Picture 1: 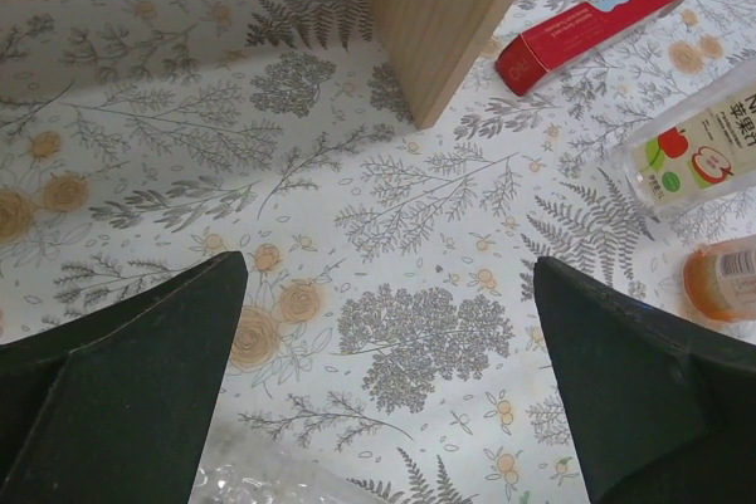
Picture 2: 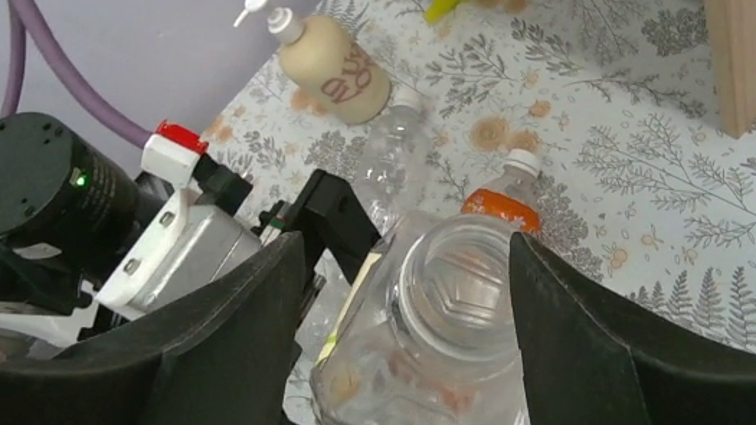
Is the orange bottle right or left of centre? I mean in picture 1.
right
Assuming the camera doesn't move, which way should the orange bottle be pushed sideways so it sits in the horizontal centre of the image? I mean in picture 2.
left
